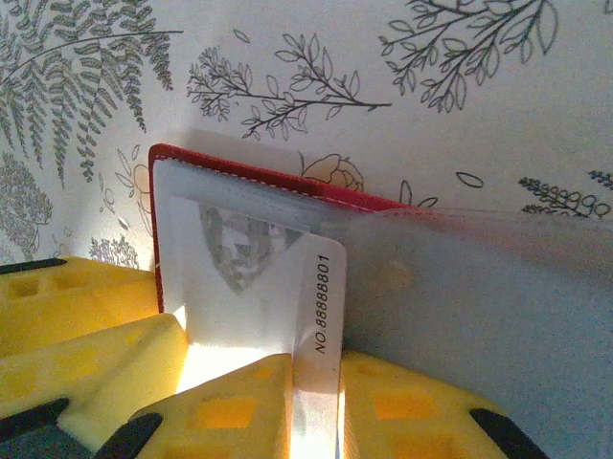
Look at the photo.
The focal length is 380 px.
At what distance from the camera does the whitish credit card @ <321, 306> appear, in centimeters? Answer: 8.2 cm.
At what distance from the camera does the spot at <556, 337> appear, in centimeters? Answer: 6.0 cm.
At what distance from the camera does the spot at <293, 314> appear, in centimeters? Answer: 8.9 cm.
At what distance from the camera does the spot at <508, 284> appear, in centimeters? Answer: 6.3 cm.
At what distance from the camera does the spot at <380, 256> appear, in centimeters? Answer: 7.6 cm.
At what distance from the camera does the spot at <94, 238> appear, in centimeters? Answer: 15.7 cm.
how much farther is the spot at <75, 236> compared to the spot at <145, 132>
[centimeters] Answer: 4.6 cm.
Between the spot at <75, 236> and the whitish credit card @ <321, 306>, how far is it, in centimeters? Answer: 13.7 cm.
